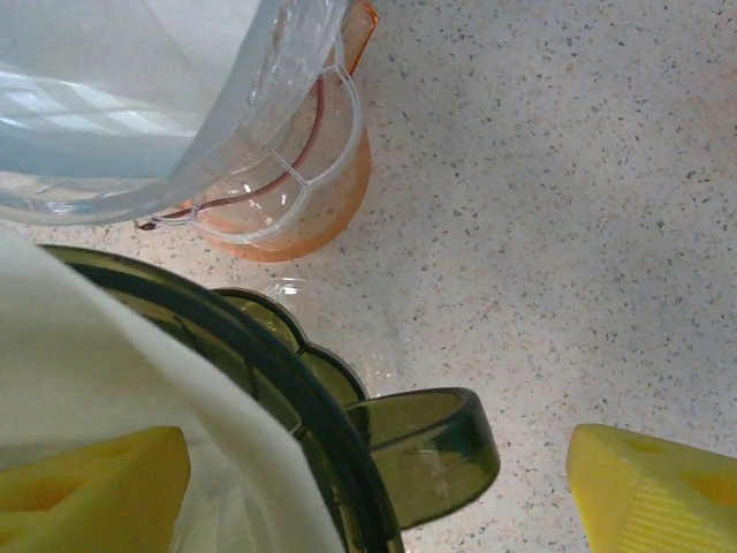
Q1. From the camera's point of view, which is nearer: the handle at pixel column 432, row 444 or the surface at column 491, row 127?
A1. the handle at pixel column 432, row 444

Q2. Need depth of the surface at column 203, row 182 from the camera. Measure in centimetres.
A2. 7.4 cm

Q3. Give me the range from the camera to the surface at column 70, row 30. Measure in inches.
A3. 4.6 in

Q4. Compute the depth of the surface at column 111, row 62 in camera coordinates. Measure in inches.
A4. 5.0 in

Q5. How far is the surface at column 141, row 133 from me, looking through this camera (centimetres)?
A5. 11.4 cm

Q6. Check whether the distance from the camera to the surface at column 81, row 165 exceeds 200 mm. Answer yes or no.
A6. no

